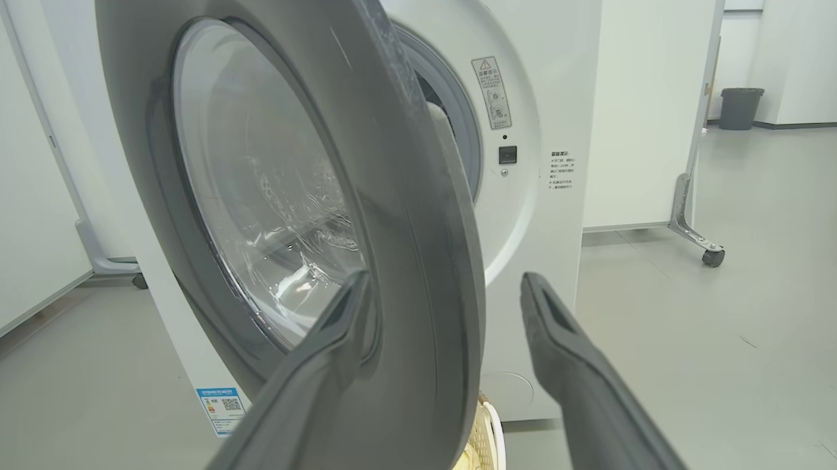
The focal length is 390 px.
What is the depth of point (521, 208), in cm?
48.4
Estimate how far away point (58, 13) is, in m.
0.37
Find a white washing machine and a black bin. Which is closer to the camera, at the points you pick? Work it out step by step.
White washing machine: at (492, 12), depth ≈ 38.9 cm
Black bin: at (741, 98), depth ≈ 283.6 cm
Comparison: 38.9 < 283.6
Closer to the camera: white washing machine
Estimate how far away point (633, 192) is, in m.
1.16
